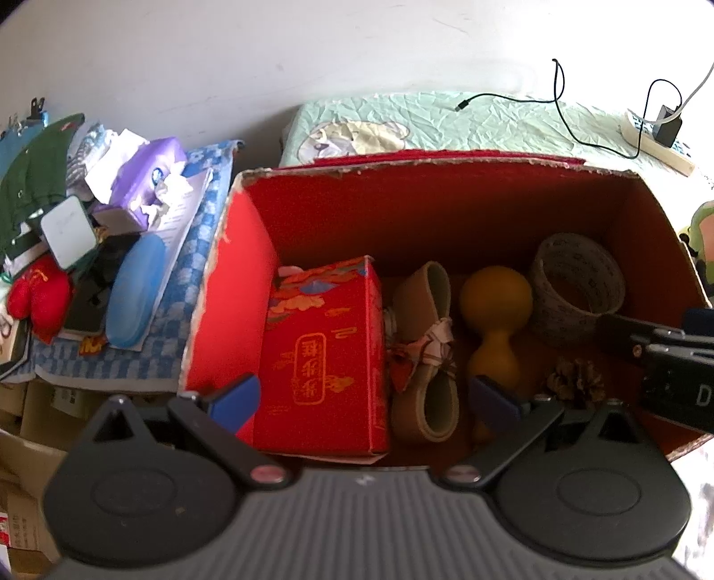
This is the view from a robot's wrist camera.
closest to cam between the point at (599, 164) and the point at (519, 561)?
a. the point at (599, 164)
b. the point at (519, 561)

b.

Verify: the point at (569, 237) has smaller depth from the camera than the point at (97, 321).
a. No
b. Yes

b.

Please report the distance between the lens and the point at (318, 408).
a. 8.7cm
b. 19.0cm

b.

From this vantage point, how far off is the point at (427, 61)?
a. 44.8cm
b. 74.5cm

a.

